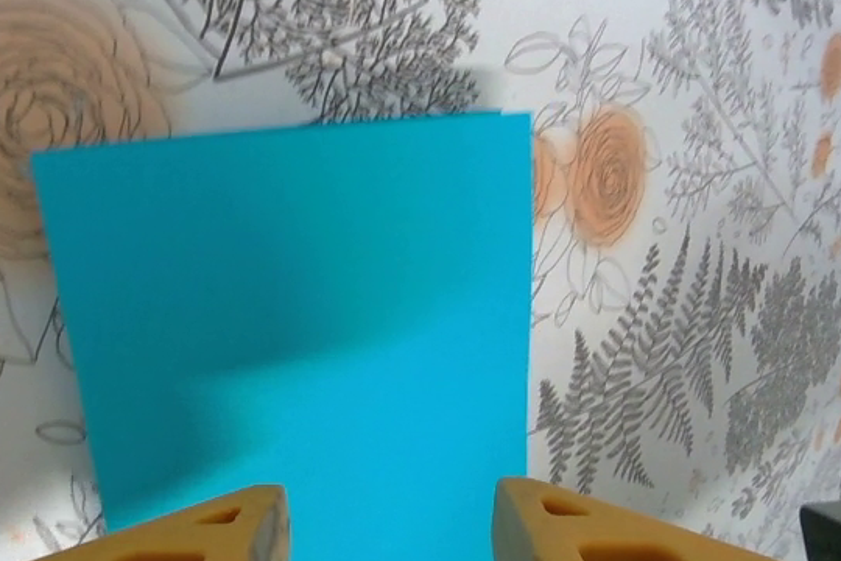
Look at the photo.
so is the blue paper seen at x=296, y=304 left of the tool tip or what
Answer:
Yes.
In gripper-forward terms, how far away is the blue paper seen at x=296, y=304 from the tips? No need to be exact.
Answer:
3 cm.
